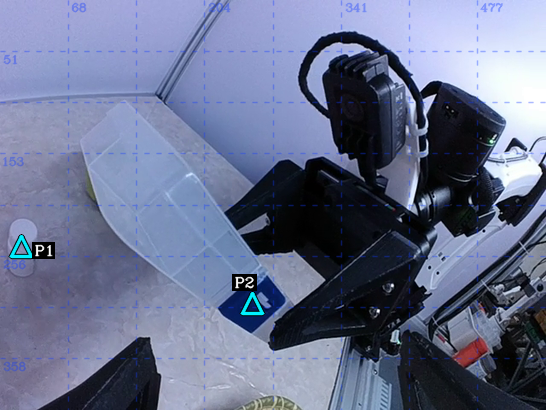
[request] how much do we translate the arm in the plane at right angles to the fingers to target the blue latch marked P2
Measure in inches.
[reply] 0.3 in to the left / 0.5 in up
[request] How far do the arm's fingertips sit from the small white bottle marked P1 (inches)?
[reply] 10.1 in
